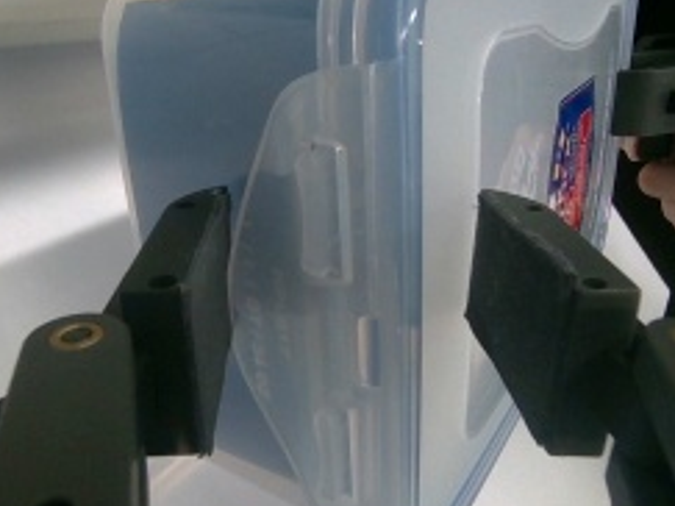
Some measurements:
Q1. Of the two, point <15, 143> and point <109, 351>, which is closest to the camera? Reply in plain English.
A1. In the depth comparison of point <15, 143> and point <109, 351>, the closer one is point <109, 351>.

Q2. the depth at point <387, 254>? Reply in plain English.
A2. The scene depth at point <387, 254> is 0.100 m.

Q3. As seen in the photo, which lies farther from the camera: point <190, 56> or point <545, 279>? Reply in plain English.
A3. In terms of distance to the camera, between point <190, 56> and point <545, 279> the larger belongs to point <190, 56>.

Q4. Is point <604, 421> more distant from the camera than 0.036 m?
A4. Yes

